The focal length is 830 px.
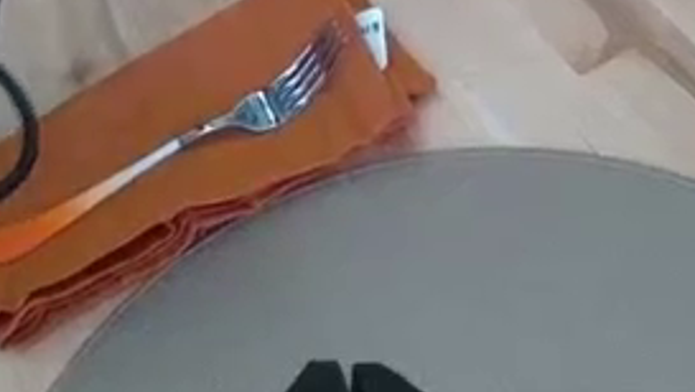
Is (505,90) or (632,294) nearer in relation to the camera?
(632,294)

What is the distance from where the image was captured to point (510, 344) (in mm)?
306

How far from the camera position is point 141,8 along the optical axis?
0.474 m

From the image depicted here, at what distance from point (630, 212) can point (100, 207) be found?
229mm

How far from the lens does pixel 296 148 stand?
0.371m

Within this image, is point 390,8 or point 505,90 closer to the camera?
point 505,90

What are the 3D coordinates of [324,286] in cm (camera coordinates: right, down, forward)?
(-1.0, 3.7, 34.1)

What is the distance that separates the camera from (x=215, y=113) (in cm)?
39.2

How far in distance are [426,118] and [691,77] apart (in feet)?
0.348

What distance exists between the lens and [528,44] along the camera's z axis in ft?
1.244

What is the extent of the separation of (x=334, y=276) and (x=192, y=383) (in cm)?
7.3

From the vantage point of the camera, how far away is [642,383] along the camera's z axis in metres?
0.285

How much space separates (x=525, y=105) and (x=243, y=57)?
0.136m

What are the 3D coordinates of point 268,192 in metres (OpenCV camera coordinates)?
(-0.035, -0.001, 0.367)

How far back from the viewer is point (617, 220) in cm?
32.1

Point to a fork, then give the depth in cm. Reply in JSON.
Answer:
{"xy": [187, 141], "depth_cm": 38.8}

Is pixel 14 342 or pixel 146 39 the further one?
pixel 146 39

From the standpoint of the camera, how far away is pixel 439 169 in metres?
0.357
